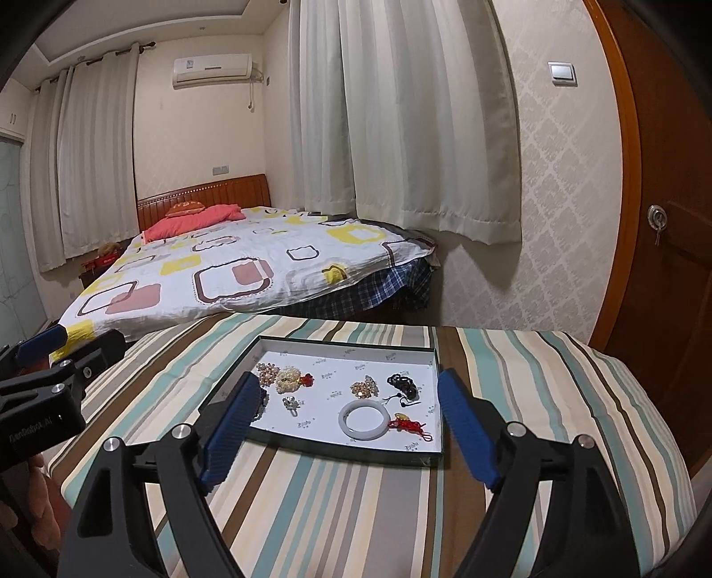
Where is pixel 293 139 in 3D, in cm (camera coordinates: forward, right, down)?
(163.3, -37.6, -115.9)

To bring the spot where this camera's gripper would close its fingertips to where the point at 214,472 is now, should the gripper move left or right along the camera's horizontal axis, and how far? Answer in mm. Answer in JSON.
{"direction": "left", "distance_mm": 43}

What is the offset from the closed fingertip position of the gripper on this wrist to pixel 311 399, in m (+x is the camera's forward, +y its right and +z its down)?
(0.273, -0.056, 0.108)

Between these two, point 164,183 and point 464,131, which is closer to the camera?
point 464,131

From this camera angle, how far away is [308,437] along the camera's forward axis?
0.335 m

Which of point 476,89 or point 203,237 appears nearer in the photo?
point 476,89

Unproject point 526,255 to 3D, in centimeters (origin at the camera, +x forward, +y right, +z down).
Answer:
(76.4, 60.0, -16.6)

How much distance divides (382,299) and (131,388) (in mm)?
834

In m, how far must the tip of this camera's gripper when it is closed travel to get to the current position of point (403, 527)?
0.221

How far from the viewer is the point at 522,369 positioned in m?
0.407

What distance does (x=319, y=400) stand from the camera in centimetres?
39.9

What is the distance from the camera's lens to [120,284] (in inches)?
31.02

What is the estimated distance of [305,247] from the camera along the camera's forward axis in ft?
3.387

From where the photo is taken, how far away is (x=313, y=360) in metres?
0.489

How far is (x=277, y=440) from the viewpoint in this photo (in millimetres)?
308

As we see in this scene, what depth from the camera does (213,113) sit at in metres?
2.031

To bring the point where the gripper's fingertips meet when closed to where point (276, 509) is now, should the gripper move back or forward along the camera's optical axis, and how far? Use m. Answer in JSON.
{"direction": "forward", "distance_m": 0.106}

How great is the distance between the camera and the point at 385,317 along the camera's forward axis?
1.122 m

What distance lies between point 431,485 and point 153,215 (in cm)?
288.6

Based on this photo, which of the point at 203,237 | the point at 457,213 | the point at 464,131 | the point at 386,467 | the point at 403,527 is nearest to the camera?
the point at 403,527

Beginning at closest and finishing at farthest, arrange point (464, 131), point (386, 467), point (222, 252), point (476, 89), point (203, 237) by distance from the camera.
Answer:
point (386, 467) < point (476, 89) < point (464, 131) < point (222, 252) < point (203, 237)

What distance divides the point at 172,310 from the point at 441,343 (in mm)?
703

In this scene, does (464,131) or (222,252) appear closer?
(464,131)

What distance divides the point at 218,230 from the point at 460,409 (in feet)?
6.291

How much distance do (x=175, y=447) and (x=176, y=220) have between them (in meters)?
2.396

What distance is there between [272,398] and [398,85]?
1121 millimetres

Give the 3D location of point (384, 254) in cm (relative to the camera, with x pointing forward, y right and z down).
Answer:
(99.8, 13.7, -19.1)
